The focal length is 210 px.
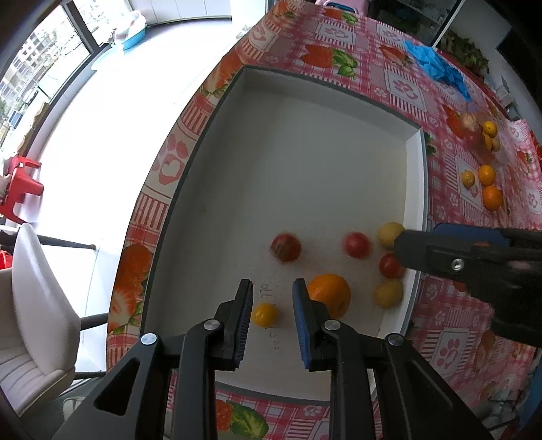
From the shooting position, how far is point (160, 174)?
0.528 ft

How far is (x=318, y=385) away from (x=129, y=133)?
123.5 centimetres

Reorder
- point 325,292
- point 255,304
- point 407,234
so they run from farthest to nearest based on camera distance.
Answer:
point 255,304 → point 325,292 → point 407,234

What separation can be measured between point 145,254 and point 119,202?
0.857 meters

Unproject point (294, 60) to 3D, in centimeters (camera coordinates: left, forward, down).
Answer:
(-3.0, 22.2, -24.0)

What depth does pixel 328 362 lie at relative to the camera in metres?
0.064

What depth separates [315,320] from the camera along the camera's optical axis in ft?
0.268

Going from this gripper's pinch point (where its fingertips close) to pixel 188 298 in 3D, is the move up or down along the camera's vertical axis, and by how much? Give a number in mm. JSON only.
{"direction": "down", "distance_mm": 25}

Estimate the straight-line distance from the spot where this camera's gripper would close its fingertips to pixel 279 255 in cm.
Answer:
4.0

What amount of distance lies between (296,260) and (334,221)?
49mm

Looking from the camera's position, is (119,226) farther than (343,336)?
Yes

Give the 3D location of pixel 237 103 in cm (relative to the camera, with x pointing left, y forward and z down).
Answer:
(3.8, 19.4, -13.7)

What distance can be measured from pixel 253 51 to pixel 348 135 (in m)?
0.182

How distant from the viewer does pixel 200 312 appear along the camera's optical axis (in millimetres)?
164

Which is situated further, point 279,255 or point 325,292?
point 279,255

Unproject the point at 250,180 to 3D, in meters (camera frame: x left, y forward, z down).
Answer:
(0.020, 0.184, -0.045)

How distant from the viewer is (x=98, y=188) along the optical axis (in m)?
0.766

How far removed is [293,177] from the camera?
0.186 metres

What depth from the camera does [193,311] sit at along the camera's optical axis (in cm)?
16.3

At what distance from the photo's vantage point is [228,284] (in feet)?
0.554

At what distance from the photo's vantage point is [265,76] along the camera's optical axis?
0.179 m

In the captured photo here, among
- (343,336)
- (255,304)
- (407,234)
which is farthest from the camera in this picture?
(255,304)

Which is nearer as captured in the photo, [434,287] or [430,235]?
[430,235]

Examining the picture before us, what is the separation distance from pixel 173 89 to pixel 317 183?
118.3 cm

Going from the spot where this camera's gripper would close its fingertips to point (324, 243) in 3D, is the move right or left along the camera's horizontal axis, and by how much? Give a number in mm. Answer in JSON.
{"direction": "right", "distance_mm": 45}

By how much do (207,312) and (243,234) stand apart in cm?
7.5

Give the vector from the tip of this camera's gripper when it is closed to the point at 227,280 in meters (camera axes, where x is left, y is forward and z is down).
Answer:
(0.038, 0.039, 0.007)
